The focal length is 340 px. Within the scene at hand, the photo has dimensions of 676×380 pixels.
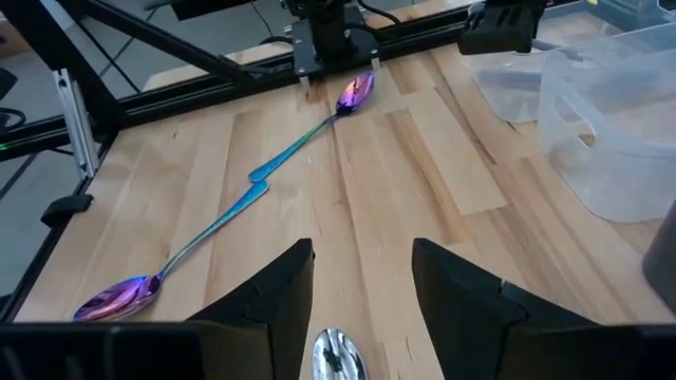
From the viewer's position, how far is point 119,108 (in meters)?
0.520

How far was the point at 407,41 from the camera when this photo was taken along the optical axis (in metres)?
0.499

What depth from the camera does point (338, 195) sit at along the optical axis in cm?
34.2

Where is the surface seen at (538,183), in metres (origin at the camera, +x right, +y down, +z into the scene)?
(0.180, -0.008, 0.303)

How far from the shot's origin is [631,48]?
29.6 cm

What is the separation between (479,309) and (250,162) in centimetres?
36.9

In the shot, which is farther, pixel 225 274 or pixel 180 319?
pixel 225 274

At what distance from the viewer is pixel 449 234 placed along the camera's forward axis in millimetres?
286

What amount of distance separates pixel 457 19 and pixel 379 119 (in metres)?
0.251

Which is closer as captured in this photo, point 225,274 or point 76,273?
point 225,274

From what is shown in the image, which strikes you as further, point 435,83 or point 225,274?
point 435,83

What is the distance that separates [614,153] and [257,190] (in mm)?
307

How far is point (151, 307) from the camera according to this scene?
29.7cm

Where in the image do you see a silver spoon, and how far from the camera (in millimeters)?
(333, 355), 226 millimeters

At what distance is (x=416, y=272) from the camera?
10.4cm

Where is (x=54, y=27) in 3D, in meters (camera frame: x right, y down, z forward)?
(-0.356, -0.208, 0.431)

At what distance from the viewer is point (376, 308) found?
256 millimetres

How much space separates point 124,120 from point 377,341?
503mm
